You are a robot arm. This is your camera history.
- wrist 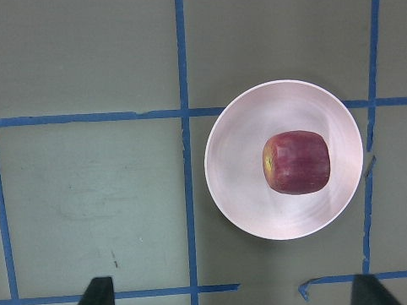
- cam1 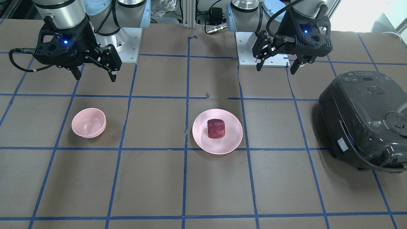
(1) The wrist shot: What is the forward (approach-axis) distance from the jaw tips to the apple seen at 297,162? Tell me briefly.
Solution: Approximately 280 millimeters.
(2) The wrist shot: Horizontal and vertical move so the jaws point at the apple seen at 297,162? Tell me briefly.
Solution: 84 millimeters to the right and 11 millimeters up, roughly.
